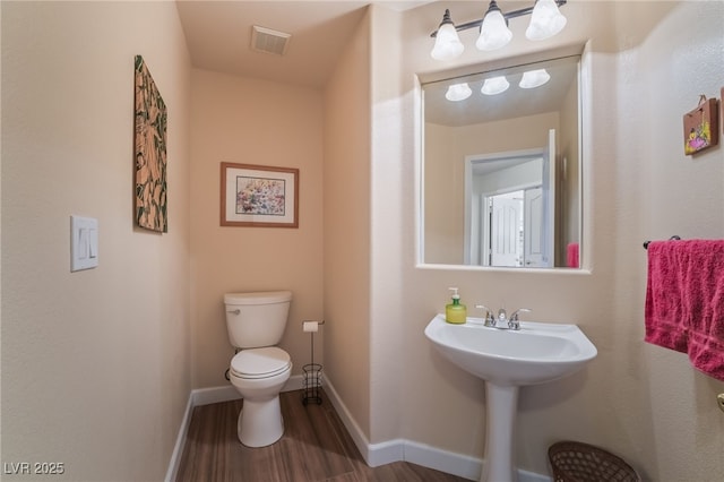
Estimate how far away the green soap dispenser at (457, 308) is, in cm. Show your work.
Edge pixels: (456, 287), (456, 324)
Actual size ≈ 17.9 cm
Size in pixels = 324 - 287 = 37 px
Focal length ≈ 300 px
Depth = focal length * actual size / size in pixels = 300 * 17.9 / 37 = 145.1 cm
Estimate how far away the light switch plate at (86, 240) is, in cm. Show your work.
Edge pixels: (83, 216), (83, 270)
Actual size ≈ 12.4 cm
Size in pixels = 270 - 216 = 54 px
Depth = focal length * actual size / size in pixels = 300 * 12.4 / 54 = 68.9 cm
